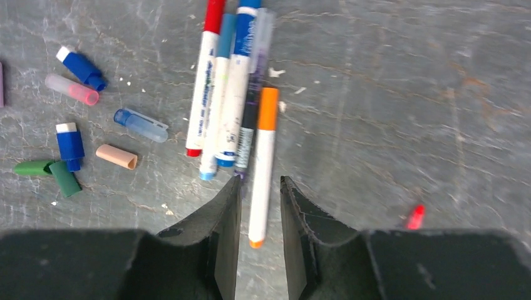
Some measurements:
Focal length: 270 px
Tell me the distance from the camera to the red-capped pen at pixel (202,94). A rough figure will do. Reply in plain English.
From where the picture was taken, the red-capped pen at pixel (202,94) is about 198 mm away.
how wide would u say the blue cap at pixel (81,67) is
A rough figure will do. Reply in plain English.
The real-world width of the blue cap at pixel (81,67) is close to 15 mm.
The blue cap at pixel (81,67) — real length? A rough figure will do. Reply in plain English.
End to end, the blue cap at pixel (81,67) spans about 43 mm.
